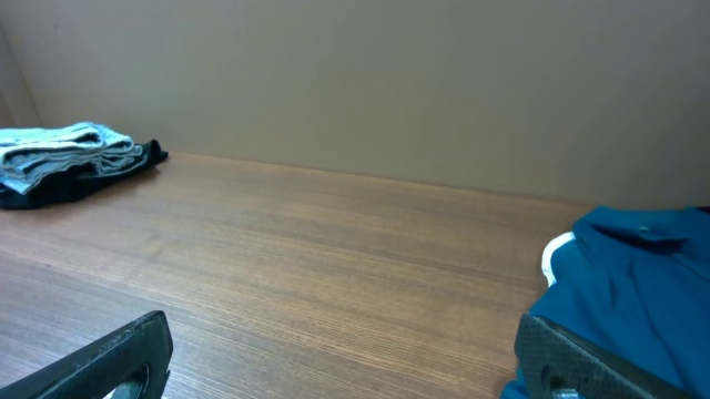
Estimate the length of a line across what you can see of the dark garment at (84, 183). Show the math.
True span ≈ 5.1 cm
Edge pixels: (79, 165), (88, 196)
Apparent span = √((88 - 79)² + (196 - 165)²) = 32 px
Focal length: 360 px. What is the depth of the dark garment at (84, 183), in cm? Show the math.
Depth = focal length × true span / apparent span = 360 × 5.1 / 32 = 57.4 cm
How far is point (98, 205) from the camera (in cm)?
55.2
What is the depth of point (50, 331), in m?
0.33
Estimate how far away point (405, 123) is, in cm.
59.3
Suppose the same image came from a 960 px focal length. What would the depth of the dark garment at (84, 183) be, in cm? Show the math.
Depth = focal length × true span / apparent span = 960 × 5.1 / 32 = 153.0 cm
